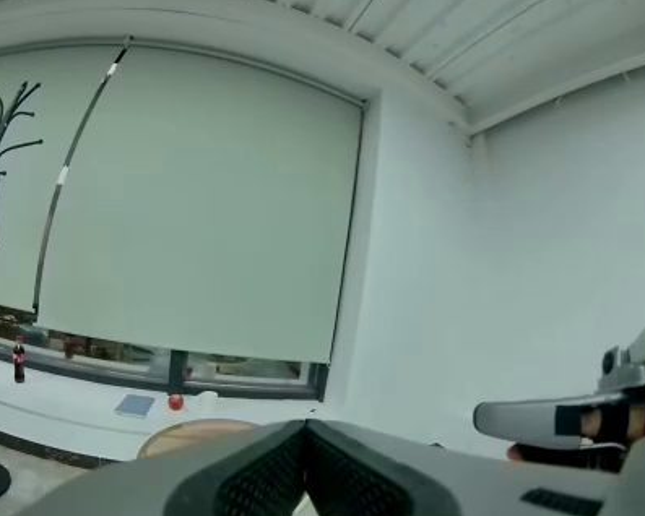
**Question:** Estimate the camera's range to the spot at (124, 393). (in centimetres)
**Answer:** 93.0 centimetres

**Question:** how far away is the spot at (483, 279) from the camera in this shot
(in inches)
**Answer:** 68.4 inches

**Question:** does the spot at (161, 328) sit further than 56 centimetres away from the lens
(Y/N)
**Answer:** Y

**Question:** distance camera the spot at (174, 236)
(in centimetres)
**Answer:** 117.1 centimetres

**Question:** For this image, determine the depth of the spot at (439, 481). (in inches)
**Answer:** 1.8 inches

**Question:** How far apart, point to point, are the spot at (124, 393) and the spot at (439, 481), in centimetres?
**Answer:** 152.7 centimetres

